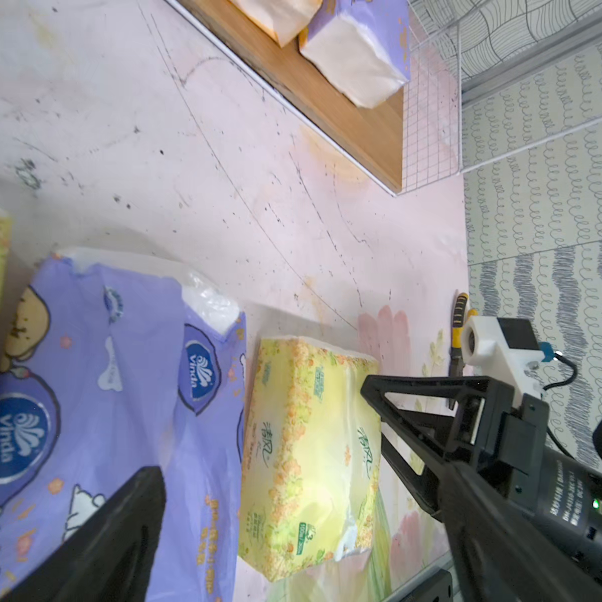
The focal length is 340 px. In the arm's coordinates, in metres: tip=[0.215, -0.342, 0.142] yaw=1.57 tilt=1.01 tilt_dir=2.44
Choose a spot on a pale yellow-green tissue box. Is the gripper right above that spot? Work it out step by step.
Pale yellow-green tissue box: at (310, 450)
Going straight down, the gripper lands at: (177, 447)
Offset right in the picture ≈ 0.082 m
Offset up in the picture ≈ -0.012 m
Picture right, in the arm's axes = (cos(yaw), sin(yaw)) = (cos(1.57), sin(1.57)) = (0.001, 1.000)
Picture up, in the arm's axes = (-sin(yaw), cos(yaw)) = (-1.000, 0.001)
Move = offset right · picture right + offset up · picture up = 0.082 · (0.001, 1.000) + (-0.012) · (-1.000, 0.001) = (0.012, 0.082) m
Target = tip + move = (0.215, -0.342) + (0.012, 0.082) = (0.227, -0.260) m
Distance to move = √(0.012² + 0.082²) = 0.083 m
Lined up (within 0.02 m)? 0.083 ≥ 0.02, so no
